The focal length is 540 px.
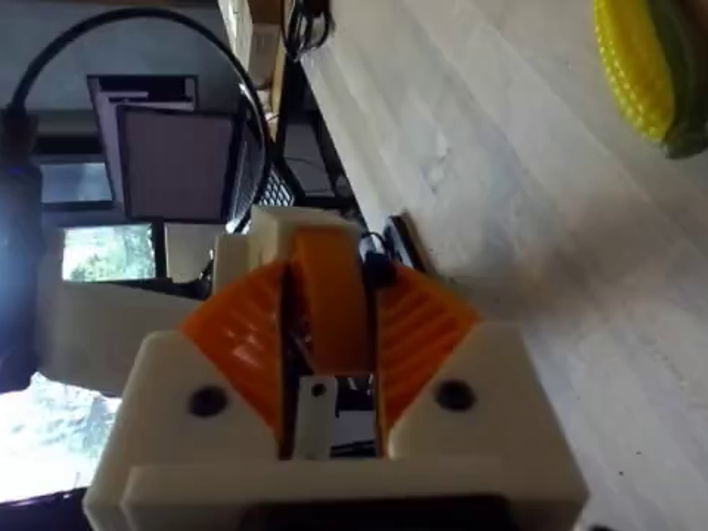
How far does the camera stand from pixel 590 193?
0.299 metres

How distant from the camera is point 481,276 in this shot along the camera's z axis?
15.63 inches

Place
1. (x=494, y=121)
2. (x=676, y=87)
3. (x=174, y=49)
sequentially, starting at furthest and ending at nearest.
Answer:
(x=174, y=49), (x=494, y=121), (x=676, y=87)

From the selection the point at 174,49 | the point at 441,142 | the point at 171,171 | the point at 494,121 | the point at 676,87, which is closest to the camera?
the point at 676,87

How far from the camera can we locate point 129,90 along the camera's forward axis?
2108 millimetres

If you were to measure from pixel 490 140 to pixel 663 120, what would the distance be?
16.2 centimetres

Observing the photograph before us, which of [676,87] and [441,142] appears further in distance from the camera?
[441,142]

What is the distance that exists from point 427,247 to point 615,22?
0.840 feet

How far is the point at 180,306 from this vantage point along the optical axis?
0.275 metres

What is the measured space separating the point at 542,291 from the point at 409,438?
0.252 metres

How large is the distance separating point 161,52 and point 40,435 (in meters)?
2.067

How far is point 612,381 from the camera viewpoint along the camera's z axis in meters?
0.290

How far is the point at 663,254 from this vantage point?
0.260 m

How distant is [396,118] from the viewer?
52.3 centimetres

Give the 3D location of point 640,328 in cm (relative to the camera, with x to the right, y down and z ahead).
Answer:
(13.8, 3.0, 27.2)

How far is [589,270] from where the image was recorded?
302 mm

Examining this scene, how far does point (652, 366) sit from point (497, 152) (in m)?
0.169

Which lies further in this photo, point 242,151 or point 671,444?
point 242,151

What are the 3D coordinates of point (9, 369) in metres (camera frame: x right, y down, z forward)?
(-0.171, 0.052, 0.257)

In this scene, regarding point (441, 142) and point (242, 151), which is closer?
point (441, 142)

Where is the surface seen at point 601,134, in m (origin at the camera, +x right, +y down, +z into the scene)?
(0.129, -0.068, 0.291)

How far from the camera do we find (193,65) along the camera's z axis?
299.6cm

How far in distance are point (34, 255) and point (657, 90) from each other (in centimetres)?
29.6
